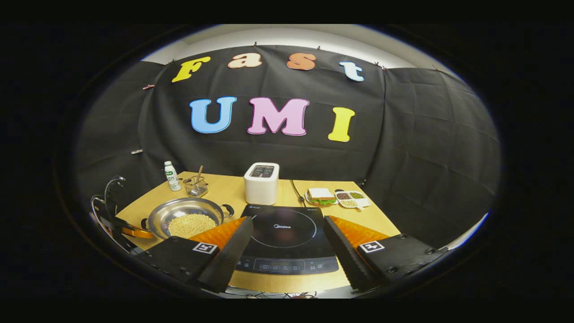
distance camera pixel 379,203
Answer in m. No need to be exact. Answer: about 0.86 meters
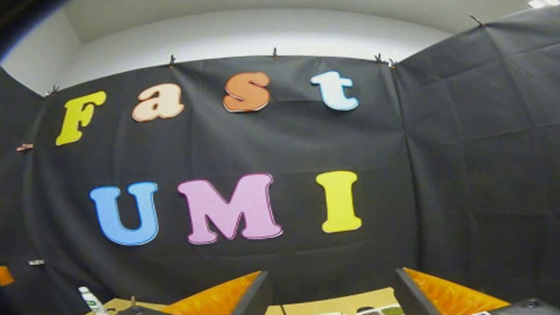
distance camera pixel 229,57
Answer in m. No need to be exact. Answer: about 1.13 meters
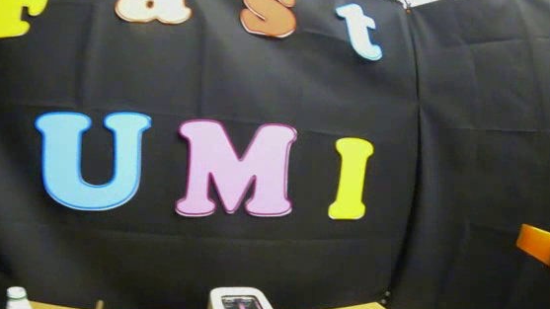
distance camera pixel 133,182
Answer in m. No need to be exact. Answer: about 0.82 meters
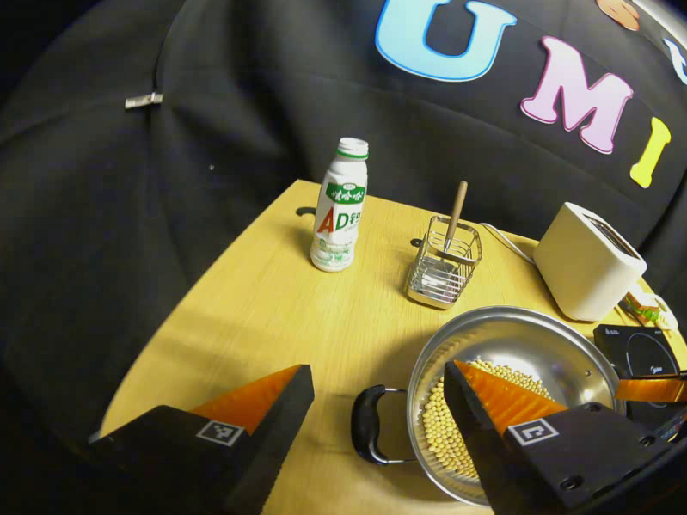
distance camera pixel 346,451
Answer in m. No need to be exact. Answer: about 0.19 meters
